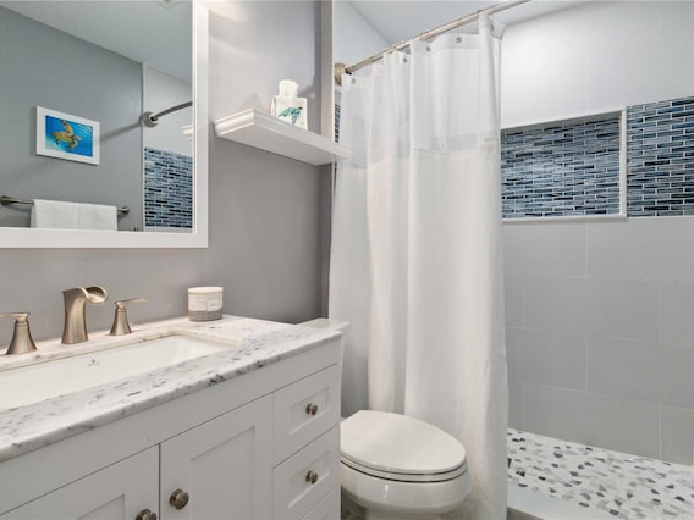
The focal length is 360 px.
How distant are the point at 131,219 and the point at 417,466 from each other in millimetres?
1151

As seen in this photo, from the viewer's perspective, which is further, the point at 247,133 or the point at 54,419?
the point at 247,133

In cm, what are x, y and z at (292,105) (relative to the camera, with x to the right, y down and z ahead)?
(-22, -64, 149)

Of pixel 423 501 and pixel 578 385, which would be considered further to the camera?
pixel 578 385

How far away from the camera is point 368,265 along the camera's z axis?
1687 mm

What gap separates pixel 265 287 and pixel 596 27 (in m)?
2.23

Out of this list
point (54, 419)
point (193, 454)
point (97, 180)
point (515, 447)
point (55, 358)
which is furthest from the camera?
point (515, 447)

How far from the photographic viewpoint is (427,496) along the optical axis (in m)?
1.07

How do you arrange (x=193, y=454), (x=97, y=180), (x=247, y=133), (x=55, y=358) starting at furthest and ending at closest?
(x=247, y=133) → (x=97, y=180) → (x=55, y=358) → (x=193, y=454)

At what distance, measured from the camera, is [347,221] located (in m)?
1.70

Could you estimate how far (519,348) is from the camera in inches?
85.7

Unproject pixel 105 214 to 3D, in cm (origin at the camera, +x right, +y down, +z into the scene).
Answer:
(-68, -13, 103)

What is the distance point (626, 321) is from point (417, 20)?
2.07 meters

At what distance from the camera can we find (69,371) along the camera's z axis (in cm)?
85

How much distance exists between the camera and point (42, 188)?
91cm

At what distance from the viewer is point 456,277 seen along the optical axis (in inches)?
56.6

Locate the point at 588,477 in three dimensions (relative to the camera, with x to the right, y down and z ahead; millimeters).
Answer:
(1178, 1063, 1724)

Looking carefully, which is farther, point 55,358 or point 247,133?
point 247,133

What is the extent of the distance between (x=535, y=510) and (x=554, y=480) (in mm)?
354

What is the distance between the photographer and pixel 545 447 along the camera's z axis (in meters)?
2.00

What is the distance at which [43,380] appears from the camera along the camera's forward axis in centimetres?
81

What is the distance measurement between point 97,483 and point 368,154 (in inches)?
57.5

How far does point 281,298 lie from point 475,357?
85 centimetres
